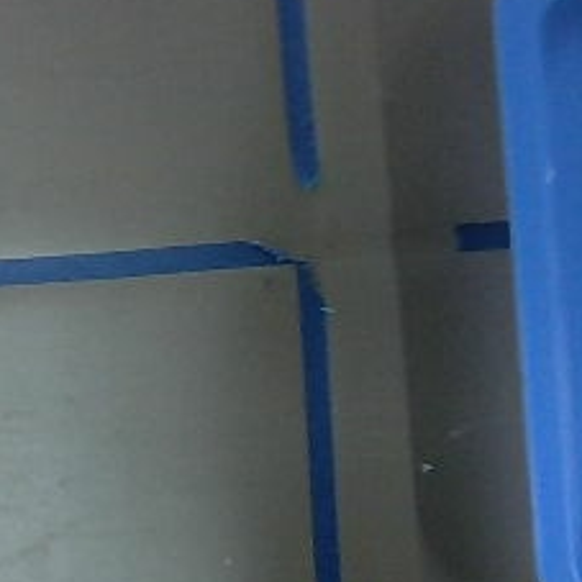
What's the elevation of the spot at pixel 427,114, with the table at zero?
0 mm.
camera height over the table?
455 mm.
